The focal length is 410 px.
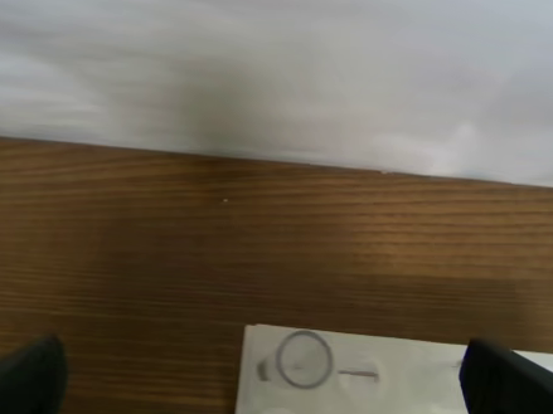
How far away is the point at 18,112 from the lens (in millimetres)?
284

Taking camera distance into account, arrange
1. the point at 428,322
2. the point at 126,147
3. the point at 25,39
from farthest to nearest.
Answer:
the point at 126,147 → the point at 428,322 → the point at 25,39

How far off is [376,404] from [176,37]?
0.660ft

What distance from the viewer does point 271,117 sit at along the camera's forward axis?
27.1 cm

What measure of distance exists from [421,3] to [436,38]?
0.024 meters

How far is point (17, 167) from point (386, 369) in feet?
0.931

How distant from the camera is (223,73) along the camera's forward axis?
0.240 meters

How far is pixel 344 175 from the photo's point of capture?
306mm

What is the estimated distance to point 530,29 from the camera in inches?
8.13

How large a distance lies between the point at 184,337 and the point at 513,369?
0.654ft

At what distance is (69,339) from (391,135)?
0.242 meters

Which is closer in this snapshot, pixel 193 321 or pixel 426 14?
pixel 426 14

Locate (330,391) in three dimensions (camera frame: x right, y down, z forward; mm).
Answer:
(21, 71, 155)

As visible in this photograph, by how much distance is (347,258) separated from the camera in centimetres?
27.5

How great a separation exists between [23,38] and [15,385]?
0.712 ft

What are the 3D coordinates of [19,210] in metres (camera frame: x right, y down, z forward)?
(-0.179, 0.003, 0.276)

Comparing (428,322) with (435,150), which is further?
(435,150)

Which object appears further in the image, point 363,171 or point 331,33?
point 363,171

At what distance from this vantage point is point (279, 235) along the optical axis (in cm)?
28.0

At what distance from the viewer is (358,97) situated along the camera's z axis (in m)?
0.251

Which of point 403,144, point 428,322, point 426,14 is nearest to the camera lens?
point 426,14

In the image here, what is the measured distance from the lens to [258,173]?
302 mm

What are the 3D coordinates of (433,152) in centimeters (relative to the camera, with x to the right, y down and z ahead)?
(11.1, -3.8, 29.1)
